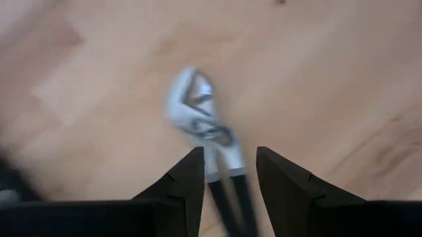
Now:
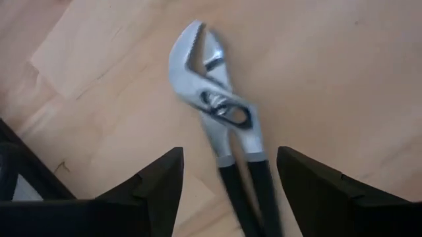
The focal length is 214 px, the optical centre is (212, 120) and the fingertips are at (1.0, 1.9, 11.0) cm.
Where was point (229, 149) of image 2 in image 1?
[215, 167]
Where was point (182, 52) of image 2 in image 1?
[178, 90]
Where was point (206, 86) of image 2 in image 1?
[197, 116]
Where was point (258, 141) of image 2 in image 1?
[238, 158]
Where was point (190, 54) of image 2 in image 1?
[184, 91]
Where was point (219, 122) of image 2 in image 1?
[207, 144]
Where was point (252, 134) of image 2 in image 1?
[234, 152]
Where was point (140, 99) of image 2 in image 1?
[137, 126]
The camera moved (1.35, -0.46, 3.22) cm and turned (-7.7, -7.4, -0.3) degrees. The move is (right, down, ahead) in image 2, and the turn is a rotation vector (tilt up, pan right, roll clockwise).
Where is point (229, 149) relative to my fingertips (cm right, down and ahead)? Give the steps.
In image 1: (215, 167)
Lens distortion: small
Without the rotation = (215, 167) rotated by (7.7, 7.4, 0.3) degrees = (242, 138)
Disparity in x = 242 - 229 = 13 px
Pixels from centre = 242 - 212 = 30 px
Depth = (focal length * move right - pixels from centre * move ahead) / disparity = (214 * 1.35 - 30 * 3.22) / 13 = (288.9 - 96.6) / 13 = 192.3 / 13 = 14.8 cm
Right of the camera = (x - centre x) * depth / focal length = (229 - 212) * 14.8 / 214 = 1.2 cm
Down from the camera = (y - centre y) * depth / focal length = (149 - 120) * 14.8 / 214 = 2.0 cm
Offset = (right, down, depth) - fingertips = (1.2, 2.0, 14.8) - (1.0, 1.9, 11.0) = (0.2, 0.1, 3.8) cm
Is that point where the fingertips would close? no
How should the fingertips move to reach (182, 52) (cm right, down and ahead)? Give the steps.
In image 1: (178, 90)
Lens distortion: small
Without the rotation = (178, 90) rotated by (7.7, 7.4, 0.3) degrees = (206, 60)
Disparity in x = 206 - 182 = 24 px
Pixels from centre = 206 - 212 = -6 px
Depth = (focal length * move right - pixels from centre * move ahead) / disparity = (214 * 1.35 - (-6) * 3.22) / 24 = (288.9 - (-19.32)) / 24 = 308.22 / 24 = 12.8 cm
Right of the camera = (x - centre x) * depth / focal length = (182 - 212) * 12.8 / 214 = -1.8 cm
Down from the camera = (y - centre y) * depth / focal length = (52 - 120) * 12.8 / 214 = -4.1 cm
Offset = (right, down, depth) - fingertips = (-1.8, -4.1, 12.8) - (1.0, 1.9, 11.0) = (-2.8, -6.0, 1.8) cm
Is that point where the fingertips would close? no
